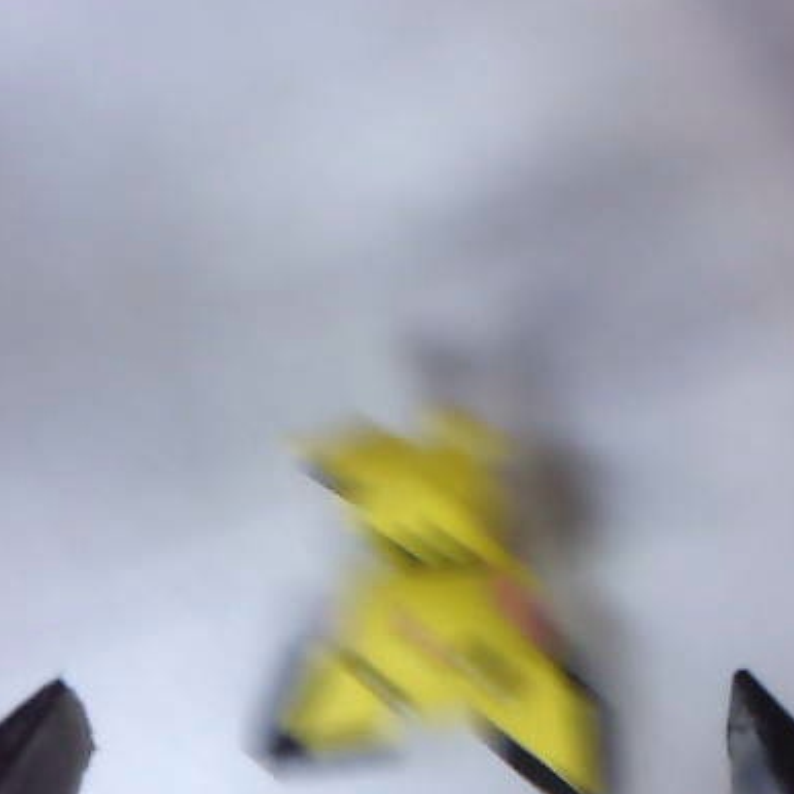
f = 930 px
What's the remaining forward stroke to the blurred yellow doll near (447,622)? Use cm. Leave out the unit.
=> 4.1
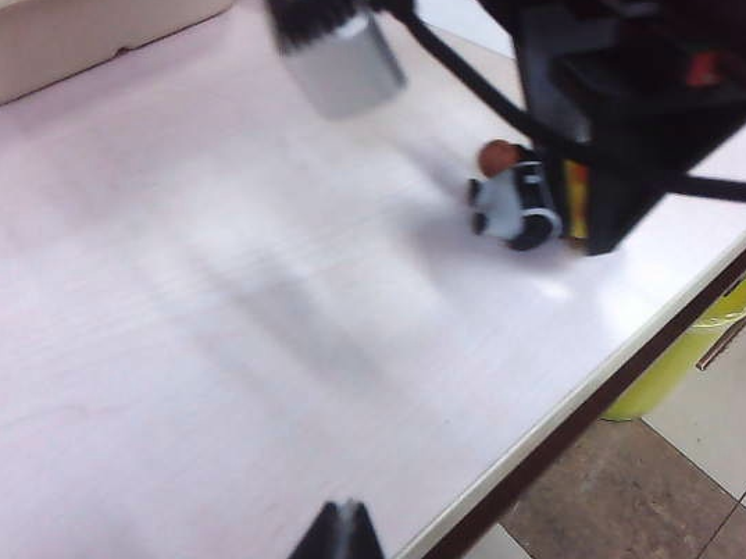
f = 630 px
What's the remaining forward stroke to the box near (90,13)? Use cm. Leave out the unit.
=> 20.8
